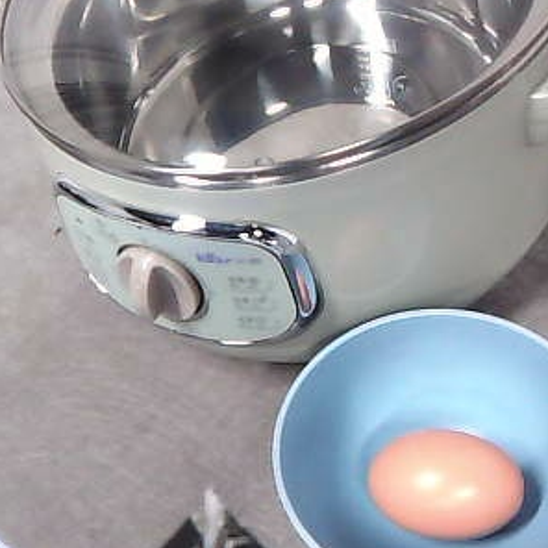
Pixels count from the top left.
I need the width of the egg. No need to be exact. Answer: 0.06 m
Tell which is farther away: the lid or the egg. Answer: The lid
